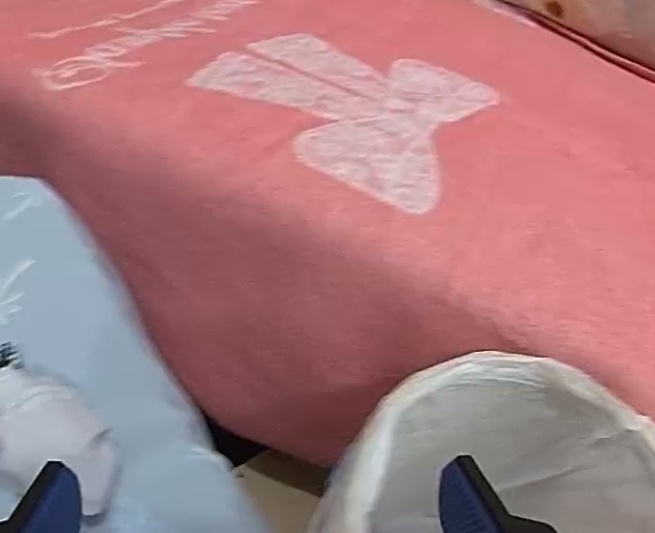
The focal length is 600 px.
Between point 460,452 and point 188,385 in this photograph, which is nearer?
point 460,452

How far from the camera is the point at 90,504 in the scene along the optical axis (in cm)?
22.4

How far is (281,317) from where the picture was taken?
418 mm

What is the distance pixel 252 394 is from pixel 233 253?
122mm

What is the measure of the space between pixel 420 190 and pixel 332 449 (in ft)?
0.680

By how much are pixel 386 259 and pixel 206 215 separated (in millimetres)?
126

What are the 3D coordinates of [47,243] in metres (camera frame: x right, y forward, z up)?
(-0.178, 0.353, 0.017)

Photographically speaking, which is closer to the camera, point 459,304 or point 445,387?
point 445,387

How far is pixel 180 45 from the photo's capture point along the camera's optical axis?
50.2 centimetres

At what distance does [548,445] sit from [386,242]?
7.03 inches

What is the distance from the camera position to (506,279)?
14.66 inches

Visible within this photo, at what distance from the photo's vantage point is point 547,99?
614 mm

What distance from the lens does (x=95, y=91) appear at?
16.50 inches

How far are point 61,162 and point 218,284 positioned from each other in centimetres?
16.3

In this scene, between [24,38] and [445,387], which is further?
[24,38]

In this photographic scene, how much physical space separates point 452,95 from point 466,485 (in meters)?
0.501

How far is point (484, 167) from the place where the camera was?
46.6 centimetres

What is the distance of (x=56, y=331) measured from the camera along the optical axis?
1.001 feet

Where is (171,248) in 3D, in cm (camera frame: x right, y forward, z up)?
(-11.5, 43.3, 1.4)

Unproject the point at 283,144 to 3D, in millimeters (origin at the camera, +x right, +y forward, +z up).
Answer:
(-29, 406, 84)

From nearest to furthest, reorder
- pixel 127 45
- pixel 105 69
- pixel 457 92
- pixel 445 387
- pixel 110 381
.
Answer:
pixel 110 381
pixel 445 387
pixel 105 69
pixel 127 45
pixel 457 92

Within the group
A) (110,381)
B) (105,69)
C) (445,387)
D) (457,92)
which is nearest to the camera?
(110,381)

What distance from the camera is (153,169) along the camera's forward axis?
40.1 centimetres
